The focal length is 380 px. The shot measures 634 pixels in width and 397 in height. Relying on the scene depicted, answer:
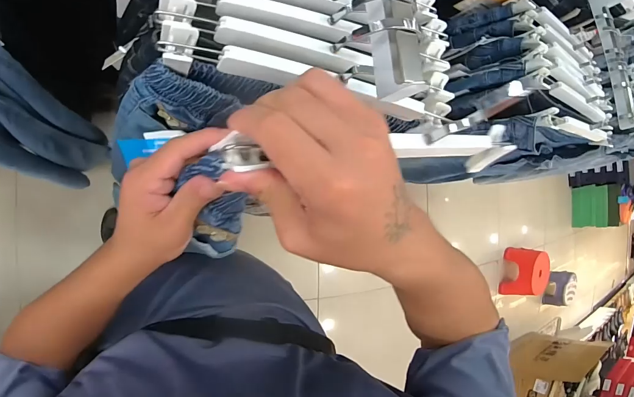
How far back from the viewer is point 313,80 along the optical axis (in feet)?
0.634

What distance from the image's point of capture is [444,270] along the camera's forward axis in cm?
24.8

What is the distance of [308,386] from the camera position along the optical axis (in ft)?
0.944

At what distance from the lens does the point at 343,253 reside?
19.4 cm

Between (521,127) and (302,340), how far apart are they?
435 millimetres

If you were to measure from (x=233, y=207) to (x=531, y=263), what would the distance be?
7.351 ft

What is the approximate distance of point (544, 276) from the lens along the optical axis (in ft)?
6.617

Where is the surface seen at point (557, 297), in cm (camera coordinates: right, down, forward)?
(183.5, 79.4, 232.2)

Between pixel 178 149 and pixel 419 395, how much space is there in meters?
0.302

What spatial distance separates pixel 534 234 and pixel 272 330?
9.170 ft

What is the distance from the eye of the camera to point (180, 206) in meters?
0.253

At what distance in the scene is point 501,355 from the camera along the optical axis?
301mm

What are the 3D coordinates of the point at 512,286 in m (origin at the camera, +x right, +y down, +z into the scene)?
(1.285, 0.602, 2.153)

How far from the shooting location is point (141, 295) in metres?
0.380

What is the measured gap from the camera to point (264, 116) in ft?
0.584

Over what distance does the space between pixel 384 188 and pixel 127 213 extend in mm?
189

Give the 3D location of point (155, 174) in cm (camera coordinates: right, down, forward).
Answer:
(-11.1, -1.5, 24.0)
